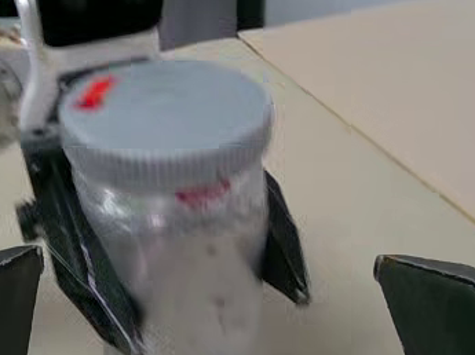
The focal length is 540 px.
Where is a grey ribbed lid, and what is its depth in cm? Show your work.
Pixel: (149, 125)
Edges: (61, 125), (270, 125)
Apparent size = 270 − 61 = 209 px
Physical size ≈ 4.8 cm
Distance from the camera = focal length × physical size / apparent size = 540 × 4.8 / 209 = 12.4 cm
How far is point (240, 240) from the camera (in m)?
0.129
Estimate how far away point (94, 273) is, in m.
0.134
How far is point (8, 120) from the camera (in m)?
0.230
